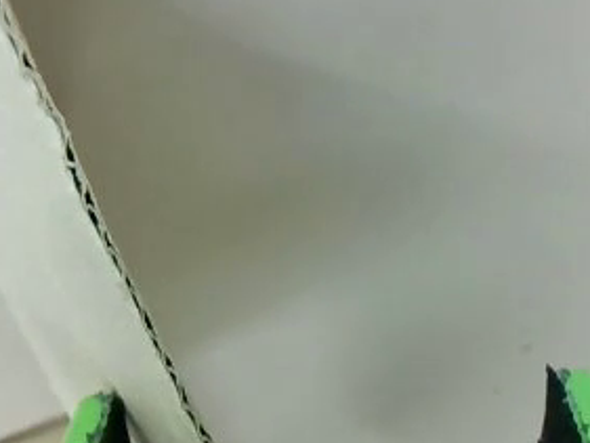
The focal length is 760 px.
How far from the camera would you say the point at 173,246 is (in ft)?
1.040

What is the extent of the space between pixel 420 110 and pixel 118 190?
0.129m

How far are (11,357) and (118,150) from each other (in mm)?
102

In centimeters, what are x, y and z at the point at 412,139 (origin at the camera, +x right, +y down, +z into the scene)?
(4.9, -3.4, 31.6)

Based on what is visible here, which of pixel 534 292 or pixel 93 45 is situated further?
pixel 534 292

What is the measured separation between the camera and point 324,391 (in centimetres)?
34.4

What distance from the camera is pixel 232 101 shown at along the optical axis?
30.3 centimetres

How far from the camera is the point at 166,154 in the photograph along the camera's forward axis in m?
0.306

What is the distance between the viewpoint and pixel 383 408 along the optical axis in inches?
13.78

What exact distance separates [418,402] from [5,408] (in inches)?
7.51

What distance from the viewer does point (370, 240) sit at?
0.326 m

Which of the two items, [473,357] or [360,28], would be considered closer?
[360,28]

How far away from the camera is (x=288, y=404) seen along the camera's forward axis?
344mm

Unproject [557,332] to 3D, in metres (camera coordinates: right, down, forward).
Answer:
(0.126, 0.053, 0.350)

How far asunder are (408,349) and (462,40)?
0.139 metres

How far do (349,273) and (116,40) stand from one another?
0.138 metres

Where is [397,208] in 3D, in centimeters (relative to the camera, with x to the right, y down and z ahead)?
(4.4, -0.5, 32.4)

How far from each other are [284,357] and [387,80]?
129 mm

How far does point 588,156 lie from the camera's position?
328mm

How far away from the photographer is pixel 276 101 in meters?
0.305
